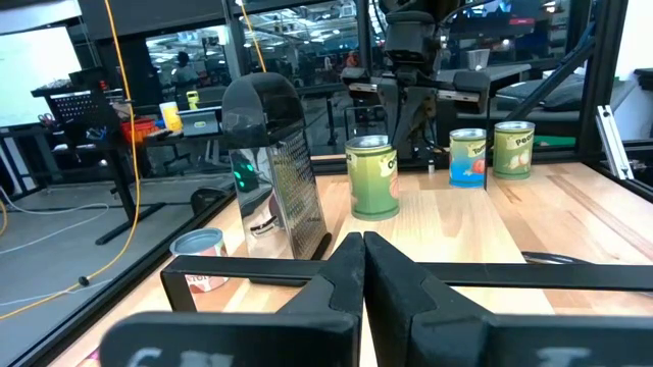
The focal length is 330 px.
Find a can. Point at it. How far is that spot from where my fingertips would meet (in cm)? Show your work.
Where the fingertips would meet: pixel (360, 244), depth ~ 11.0 cm
Can: pixel (370, 153), depth ~ 41.9 cm
Ahead = object depth - fingertip depth = 41.9 - 11.0 = 30.9 cm
Right of the fingertips ~ 4.2 cm
Down from the fingertips ~ -6.1 cm
Distance = sqrt(ahead**2 + right**2 + down**2) = sqrt(30.9**2 + 4.2**2 + (-6.1)**2) = 31.8 cm
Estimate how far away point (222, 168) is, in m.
3.785
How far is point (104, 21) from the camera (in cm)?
290.4
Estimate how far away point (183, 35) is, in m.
3.480
